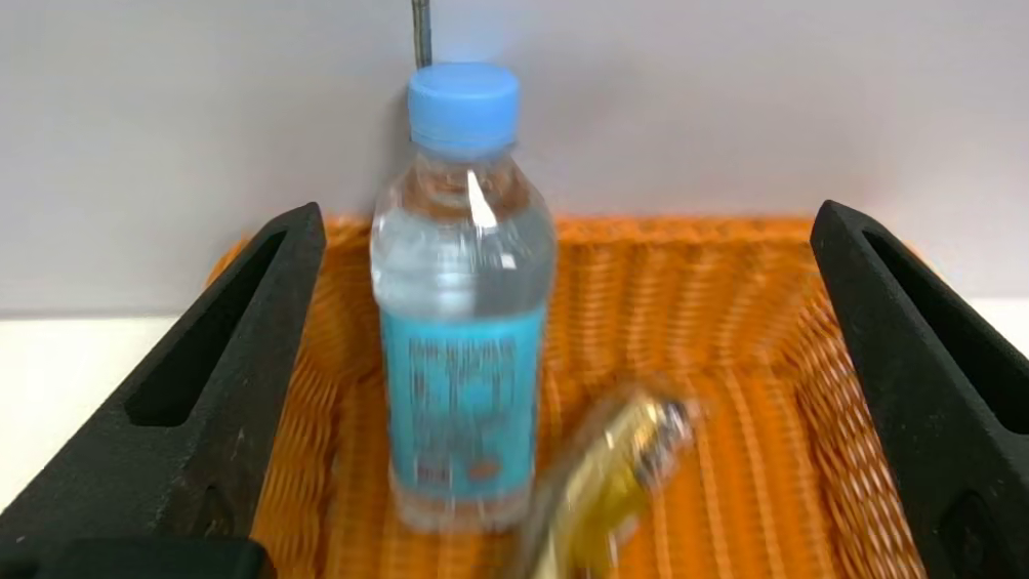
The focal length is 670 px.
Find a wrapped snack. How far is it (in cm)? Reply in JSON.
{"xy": [606, 484], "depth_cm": 27.1}
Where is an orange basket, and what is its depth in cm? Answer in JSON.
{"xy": [749, 311], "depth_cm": 31.4}
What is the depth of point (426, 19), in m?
0.226
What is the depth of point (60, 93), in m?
0.231
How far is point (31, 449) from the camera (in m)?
0.304
